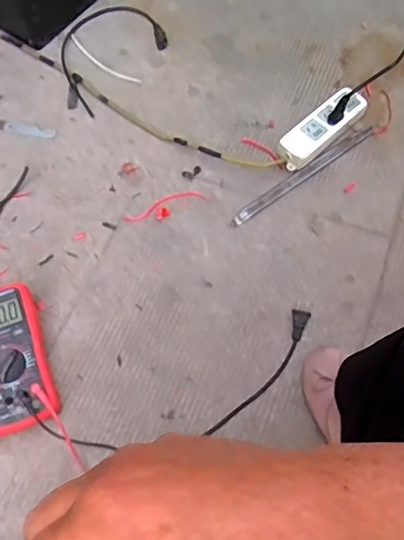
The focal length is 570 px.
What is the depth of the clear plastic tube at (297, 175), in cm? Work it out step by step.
Endpoints: (233, 222), (372, 126)
Actual size ~ 26.5 cm
Size in pixels = sqrt((372 - 233)**2 + (222 - 126)**2) = 169 px
Distance from the camera = focal length * actual size / size in pixels = 570 * 26.5 / 169 = 89.4 cm
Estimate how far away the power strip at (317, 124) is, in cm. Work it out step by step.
Endpoints: (285, 167), (365, 98)
Actual size ~ 17.0 cm
Size in pixels = sqrt((365 - 285)**2 + (167 - 98)**2) = 106 px
Distance from the camera = focal length * actual size / size in pixels = 570 * 17.0 / 106 = 91.4 cm
